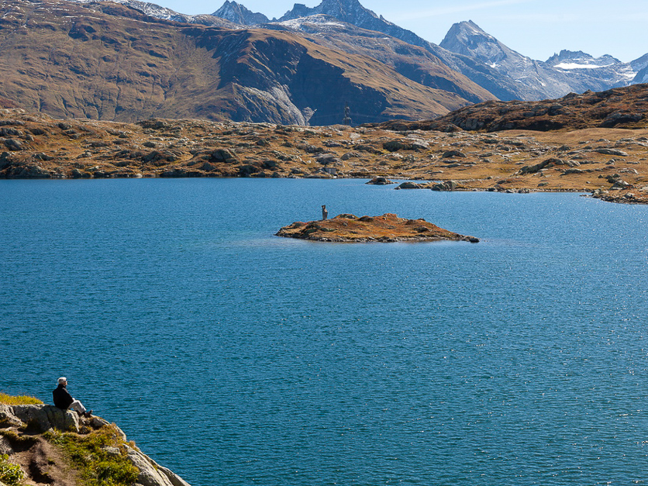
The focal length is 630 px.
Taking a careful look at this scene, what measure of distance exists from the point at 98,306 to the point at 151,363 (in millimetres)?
23368

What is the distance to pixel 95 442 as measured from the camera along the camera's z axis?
105ft

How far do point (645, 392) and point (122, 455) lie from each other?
129 feet

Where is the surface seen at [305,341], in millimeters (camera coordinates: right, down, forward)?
(-1876, 9781, 62629)

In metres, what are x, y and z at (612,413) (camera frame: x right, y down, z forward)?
(20.90, 12.36, 45.36)

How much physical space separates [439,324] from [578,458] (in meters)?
29.6

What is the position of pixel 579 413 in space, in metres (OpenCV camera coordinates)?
(18.54, 12.39, 45.52)

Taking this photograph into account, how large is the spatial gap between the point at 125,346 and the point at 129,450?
1179 inches

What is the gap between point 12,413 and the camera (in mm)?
32345

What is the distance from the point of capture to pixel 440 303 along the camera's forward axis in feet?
254

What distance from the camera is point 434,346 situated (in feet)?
200

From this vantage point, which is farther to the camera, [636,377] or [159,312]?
[159,312]

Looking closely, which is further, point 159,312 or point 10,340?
point 159,312

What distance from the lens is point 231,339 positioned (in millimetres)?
63494

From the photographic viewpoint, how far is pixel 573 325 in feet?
222

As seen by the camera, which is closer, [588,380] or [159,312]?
[588,380]

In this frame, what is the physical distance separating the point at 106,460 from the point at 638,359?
46729 mm

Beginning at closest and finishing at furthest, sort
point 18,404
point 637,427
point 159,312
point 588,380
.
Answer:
1. point 18,404
2. point 637,427
3. point 588,380
4. point 159,312

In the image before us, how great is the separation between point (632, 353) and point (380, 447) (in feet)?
100

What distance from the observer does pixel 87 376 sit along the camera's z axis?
174 ft

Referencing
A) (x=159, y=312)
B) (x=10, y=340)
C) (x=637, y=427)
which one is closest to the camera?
(x=637, y=427)

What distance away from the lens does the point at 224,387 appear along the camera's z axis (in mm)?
50903

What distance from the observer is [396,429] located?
43478 mm
